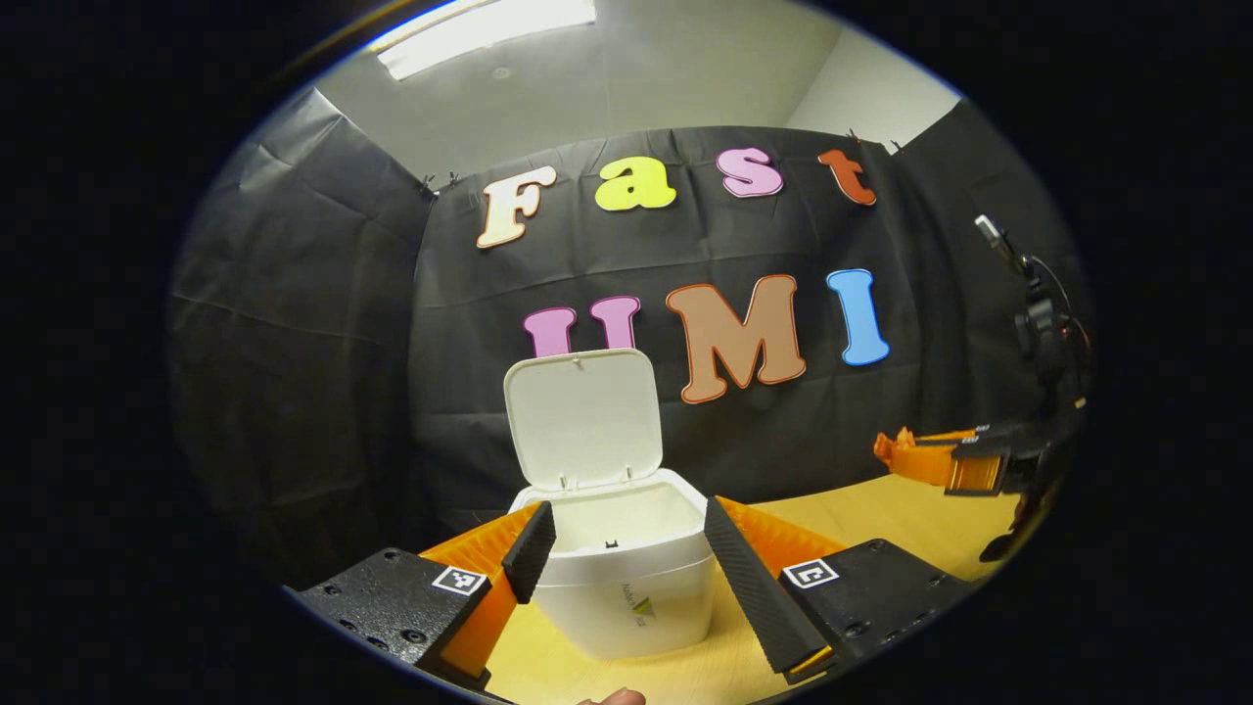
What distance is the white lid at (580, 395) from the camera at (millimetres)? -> About 369 millimetres
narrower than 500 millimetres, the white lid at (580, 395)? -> Yes
